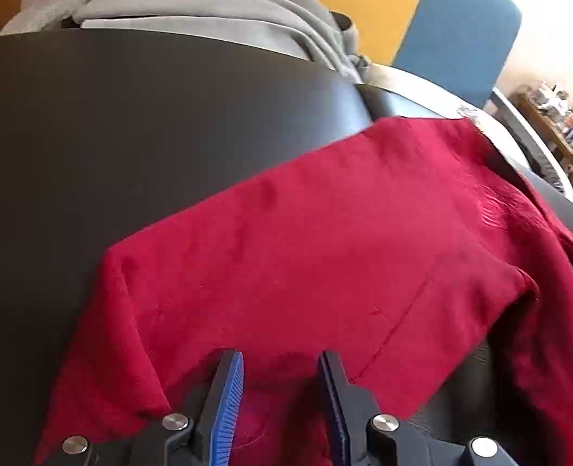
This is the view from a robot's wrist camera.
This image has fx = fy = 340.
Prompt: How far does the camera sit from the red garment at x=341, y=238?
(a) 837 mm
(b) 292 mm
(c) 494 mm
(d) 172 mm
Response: (d)

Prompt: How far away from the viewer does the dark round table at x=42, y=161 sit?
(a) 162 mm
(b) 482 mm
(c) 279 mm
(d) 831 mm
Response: (a)

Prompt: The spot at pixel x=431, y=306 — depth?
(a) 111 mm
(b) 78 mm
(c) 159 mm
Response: (c)

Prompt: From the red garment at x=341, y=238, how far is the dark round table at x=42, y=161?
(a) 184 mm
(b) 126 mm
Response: (a)

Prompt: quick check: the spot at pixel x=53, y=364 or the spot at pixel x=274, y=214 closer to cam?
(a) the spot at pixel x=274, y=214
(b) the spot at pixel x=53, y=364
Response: (b)

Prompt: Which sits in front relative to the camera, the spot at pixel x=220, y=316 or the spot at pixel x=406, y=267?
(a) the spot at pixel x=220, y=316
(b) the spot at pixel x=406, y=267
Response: (a)

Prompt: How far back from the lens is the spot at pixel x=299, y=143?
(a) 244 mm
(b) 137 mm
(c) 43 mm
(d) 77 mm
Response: (a)

